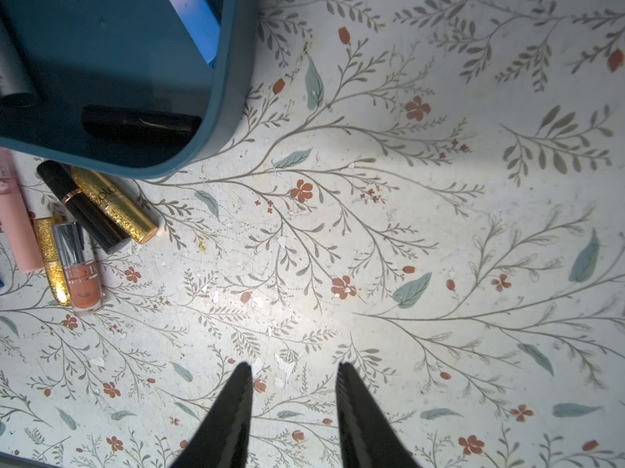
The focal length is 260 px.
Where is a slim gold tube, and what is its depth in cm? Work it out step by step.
Position in the image: (42, 225)
Edge pixels: (47, 217), (56, 299)
Apparent span = √((56 - 47)² + (299 - 217)²) = 82 px
Physical span ≈ 6.5 cm
Depth = focal length · physical span / apparent span = 260 · 6.5 / 82 = 20.6 cm
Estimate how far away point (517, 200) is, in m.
0.173
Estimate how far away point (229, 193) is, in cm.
20.1
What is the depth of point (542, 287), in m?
0.182
